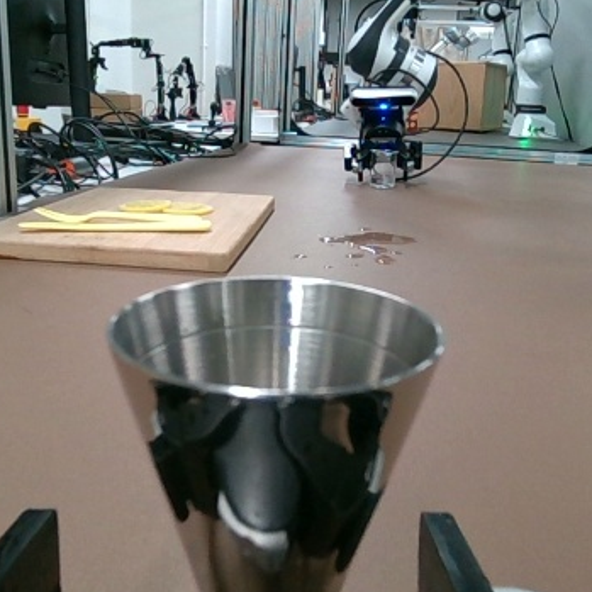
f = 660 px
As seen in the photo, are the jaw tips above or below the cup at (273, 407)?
below
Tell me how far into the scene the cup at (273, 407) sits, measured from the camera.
7.4 cm
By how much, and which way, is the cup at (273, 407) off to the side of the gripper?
0.9 cm to the right
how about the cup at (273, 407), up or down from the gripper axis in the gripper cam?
up
